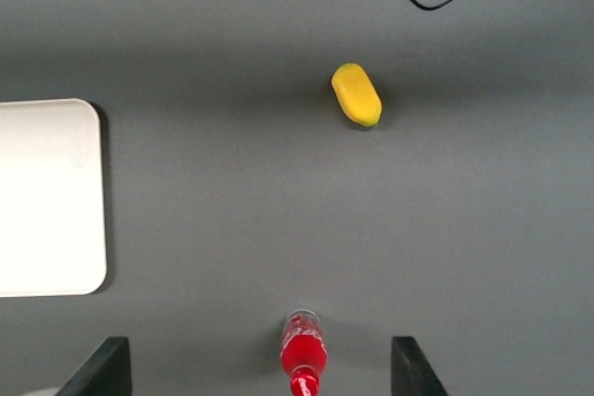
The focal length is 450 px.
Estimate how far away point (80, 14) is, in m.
0.61
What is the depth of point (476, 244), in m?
0.60
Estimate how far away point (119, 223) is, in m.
0.61
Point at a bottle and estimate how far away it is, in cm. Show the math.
Position in the image: (303, 347)
Endpoints: (280, 355), (326, 355)
Apparent size = 326 - 280 = 46 px
Real size ≈ 5.0 cm
Distance = focal length * real size / apparent size = 450 * 5.0 / 46 = 48.9 cm
